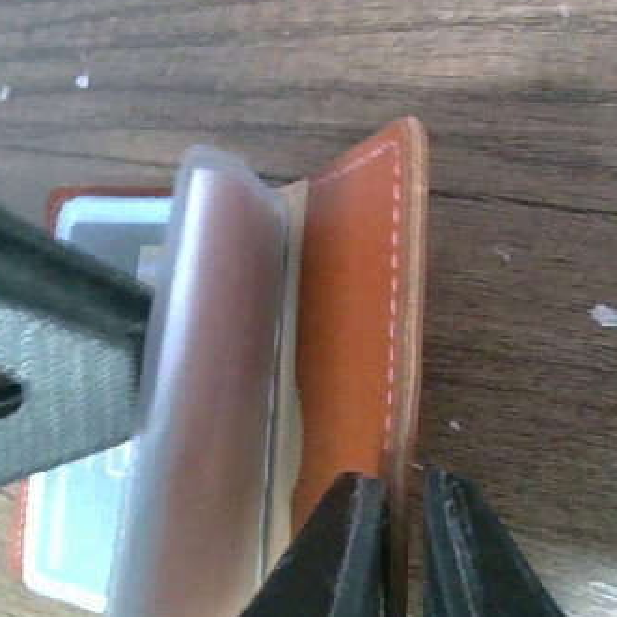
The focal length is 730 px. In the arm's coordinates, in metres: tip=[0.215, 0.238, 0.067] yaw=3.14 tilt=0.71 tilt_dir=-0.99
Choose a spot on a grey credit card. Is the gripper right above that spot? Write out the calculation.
Grey credit card: at (71, 502)
Going straight down, the gripper lands at: (519, 464)
Error right in the image ≈ -0.108 m
Error up in the image ≈ -0.014 m
Image right, in the arm's axes = (cos(yaw), sin(yaw)) = (cos(3.14), sin(3.14)) = (-1.000, 0.002)
Image up, in the arm's axes = (-sin(yaw), cos(yaw)) = (-0.002, -1.000)
Move = error right · image right + error up · image up = -0.108 · (-1.000, 0.002) + (-0.014) · (-0.002, -1.000) = (0.108, 0.014) m
Target = tip + move = (0.215, 0.238) + (0.108, 0.014) = (0.323, 0.252) m
Distance to move = √(0.108² + 0.014²) = 0.109 m
Lined up (within 0.02 m)? 0.109 ≥ 0.02, so no
